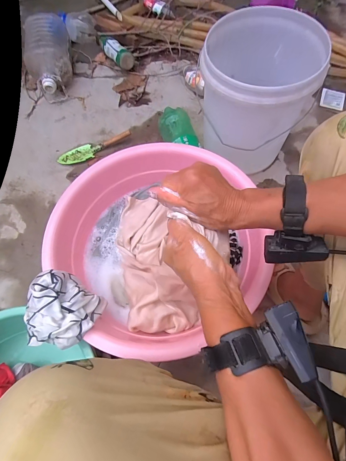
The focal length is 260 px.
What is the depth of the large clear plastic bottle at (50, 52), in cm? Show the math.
Endpoints: (42, 12), (51, 102)
Physical size ~ 33.7 cm
Size in pixels = sqrt((51 - 42)**2 + (102 - 12)**2) = 90 px
Depth = focal length * physical size / size in pixels = 260 * 33.7 / 90 = 97.4 cm
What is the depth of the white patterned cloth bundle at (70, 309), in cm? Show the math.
Endpoints: (25, 308), (105, 308)
Physical size ~ 14.8 cm
Size in pixels = 105 - 25 = 80 px
Depth = focal length * physical size / size in pixels = 260 * 14.8 / 80 = 48.1 cm
